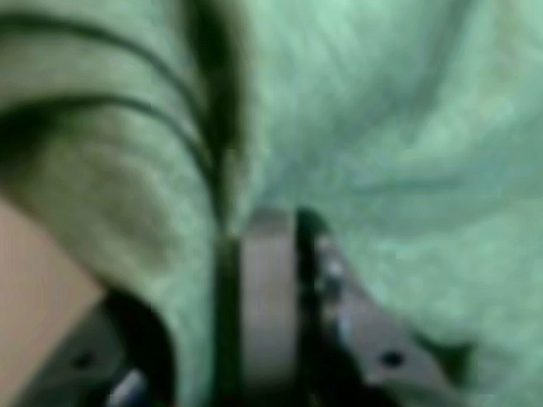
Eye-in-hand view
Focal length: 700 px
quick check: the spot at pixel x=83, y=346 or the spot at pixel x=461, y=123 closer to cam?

spot at pixel x=83, y=346

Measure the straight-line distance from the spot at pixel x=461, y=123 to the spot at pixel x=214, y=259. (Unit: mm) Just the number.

66

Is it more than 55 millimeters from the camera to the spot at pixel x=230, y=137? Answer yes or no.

Yes.

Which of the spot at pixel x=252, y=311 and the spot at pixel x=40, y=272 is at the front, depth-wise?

spot at pixel x=252, y=311

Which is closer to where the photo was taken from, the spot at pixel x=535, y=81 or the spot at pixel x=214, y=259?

spot at pixel x=214, y=259

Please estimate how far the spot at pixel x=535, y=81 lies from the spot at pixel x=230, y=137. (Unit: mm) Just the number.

71

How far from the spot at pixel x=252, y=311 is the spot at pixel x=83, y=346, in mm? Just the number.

24

